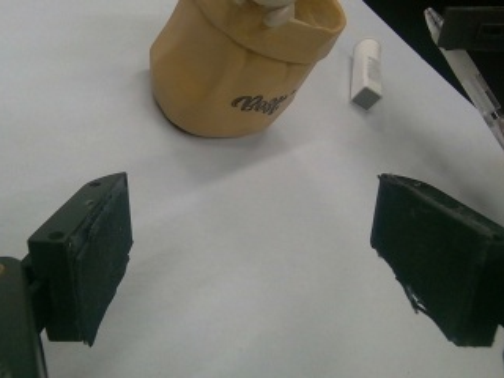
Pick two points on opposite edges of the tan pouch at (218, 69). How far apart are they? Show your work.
Real span: about 8.3 cm
Endpoints: (150, 69), (311, 69)
Span in pixels = 311 - 150 = 161 px
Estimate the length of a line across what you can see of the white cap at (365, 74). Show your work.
Real span: about 2.4 cm
Endpoints: (352, 74), (380, 74)
Span in pixels = 380 - 352 = 28 px
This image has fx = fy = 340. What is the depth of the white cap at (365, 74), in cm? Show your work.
Depth = focal length * real span / span in pixels = 340 * 2.4 / 28 = 29.1 cm
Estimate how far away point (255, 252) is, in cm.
16.7
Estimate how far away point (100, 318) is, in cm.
7.6
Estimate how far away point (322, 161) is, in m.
0.23
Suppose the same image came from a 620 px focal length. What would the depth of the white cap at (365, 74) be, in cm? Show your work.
Depth = focal length * real span / span in pixels = 620 * 2.4 / 28 = 53.1 cm
